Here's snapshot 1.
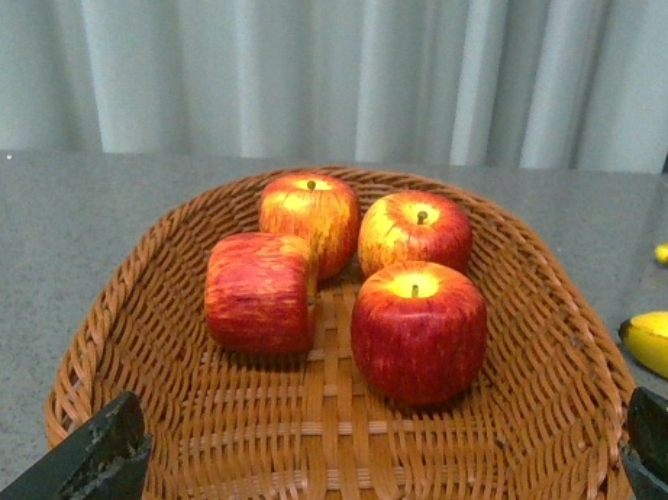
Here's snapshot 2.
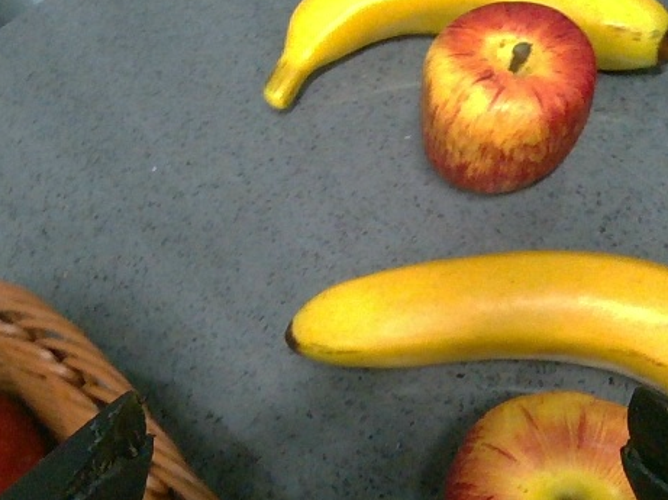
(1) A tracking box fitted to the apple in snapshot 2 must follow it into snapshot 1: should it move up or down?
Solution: down
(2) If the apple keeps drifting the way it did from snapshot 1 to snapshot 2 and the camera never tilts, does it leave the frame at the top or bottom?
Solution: top
